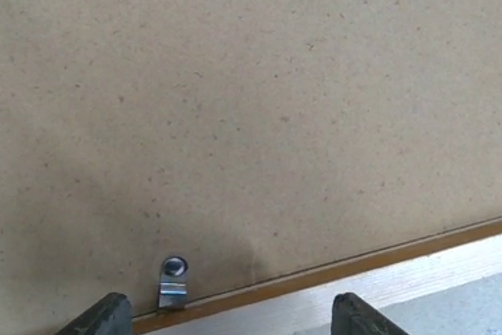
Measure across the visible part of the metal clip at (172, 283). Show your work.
Real span ≈ 1.6 cm
Endpoints: (172, 309), (174, 257)
Span in pixels = √((174 - 172)² + (309 - 257)²) = 52 px
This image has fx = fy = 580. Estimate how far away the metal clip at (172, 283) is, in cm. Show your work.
Distance from the camera = focal length · real span / span in pixels = 580 · 1.6 / 52 = 17.8 cm
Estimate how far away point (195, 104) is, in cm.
15.8
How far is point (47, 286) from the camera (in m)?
0.163
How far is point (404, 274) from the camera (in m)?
0.190
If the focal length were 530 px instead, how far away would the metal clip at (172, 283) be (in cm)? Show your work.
Distance from the camera = focal length · real span / span in pixels = 530 · 1.6 / 52 = 16.3 cm
